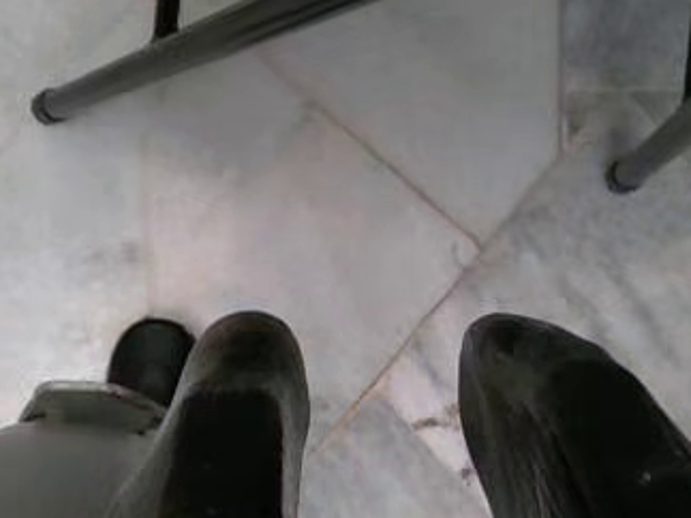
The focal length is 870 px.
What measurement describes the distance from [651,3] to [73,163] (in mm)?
462

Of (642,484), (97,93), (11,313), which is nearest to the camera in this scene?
(642,484)

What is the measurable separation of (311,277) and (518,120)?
0.660 ft

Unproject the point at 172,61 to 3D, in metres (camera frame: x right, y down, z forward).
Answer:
(-0.093, -0.106, 0.462)

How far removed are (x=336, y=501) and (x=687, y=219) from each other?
1.163ft

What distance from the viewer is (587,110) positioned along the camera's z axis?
2.252ft

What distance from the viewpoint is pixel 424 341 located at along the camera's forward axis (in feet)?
2.19

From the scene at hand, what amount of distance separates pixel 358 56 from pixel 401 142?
0.238 ft

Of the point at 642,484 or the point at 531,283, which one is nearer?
the point at 642,484

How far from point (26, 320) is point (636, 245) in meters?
0.47

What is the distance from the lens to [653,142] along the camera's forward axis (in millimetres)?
568

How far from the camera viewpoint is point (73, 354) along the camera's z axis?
24.76 inches

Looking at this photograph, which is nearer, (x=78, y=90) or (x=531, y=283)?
(x=78, y=90)

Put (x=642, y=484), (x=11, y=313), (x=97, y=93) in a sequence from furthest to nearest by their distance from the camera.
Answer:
(x=11, y=313) > (x=97, y=93) > (x=642, y=484)

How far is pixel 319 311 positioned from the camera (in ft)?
2.16

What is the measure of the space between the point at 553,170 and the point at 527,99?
0.191 feet

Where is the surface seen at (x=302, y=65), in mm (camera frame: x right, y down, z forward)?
(-33, -146, 658)

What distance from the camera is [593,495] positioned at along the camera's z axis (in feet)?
0.22

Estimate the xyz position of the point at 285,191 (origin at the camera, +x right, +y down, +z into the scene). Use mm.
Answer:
(-46, -50, 656)

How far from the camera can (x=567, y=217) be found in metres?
0.68

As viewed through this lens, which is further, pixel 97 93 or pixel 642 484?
pixel 97 93

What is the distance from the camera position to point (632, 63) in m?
0.69

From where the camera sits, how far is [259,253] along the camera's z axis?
2.140 ft
